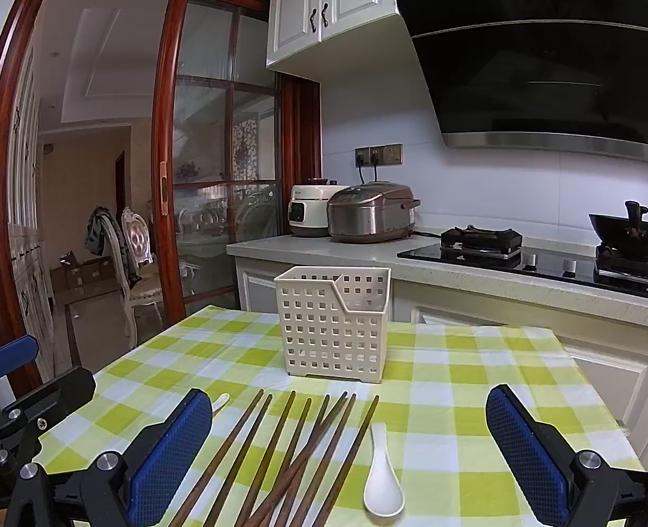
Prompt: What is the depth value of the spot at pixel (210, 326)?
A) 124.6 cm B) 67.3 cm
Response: B

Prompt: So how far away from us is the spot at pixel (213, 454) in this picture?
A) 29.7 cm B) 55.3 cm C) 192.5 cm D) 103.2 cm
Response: A

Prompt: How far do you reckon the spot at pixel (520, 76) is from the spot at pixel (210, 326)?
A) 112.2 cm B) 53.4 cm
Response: A

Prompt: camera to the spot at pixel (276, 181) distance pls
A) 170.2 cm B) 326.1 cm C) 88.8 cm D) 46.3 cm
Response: A

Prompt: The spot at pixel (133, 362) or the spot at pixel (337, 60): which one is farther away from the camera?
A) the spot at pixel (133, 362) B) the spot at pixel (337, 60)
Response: B

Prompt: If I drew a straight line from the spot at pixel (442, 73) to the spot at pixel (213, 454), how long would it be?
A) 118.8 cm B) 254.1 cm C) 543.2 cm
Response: A

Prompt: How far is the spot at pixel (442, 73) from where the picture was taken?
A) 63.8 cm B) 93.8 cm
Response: B

